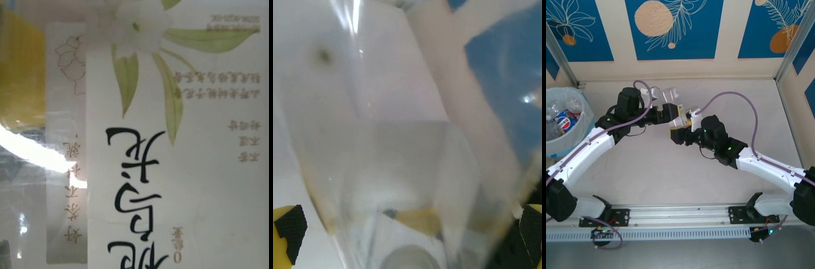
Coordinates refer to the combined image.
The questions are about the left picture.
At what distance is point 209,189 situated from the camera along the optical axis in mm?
62

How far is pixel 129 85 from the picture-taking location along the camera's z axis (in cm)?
6.4

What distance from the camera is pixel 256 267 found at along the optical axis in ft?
0.196

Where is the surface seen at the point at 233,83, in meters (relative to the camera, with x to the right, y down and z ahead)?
(0.020, -0.011, 0.065)

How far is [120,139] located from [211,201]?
0.88 inches

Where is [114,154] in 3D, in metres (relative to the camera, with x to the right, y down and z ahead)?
(-0.004, 0.004, 0.063)

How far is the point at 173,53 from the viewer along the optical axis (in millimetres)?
65

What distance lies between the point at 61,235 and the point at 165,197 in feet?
0.086

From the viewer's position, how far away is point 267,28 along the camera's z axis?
67 mm

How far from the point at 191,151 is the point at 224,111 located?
1.1 cm

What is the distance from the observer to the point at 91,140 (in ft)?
0.207

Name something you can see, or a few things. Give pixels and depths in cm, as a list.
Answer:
- labelled bottle (191,157): 6.2 cm

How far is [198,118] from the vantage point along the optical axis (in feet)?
0.208

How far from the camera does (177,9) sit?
6.6 cm
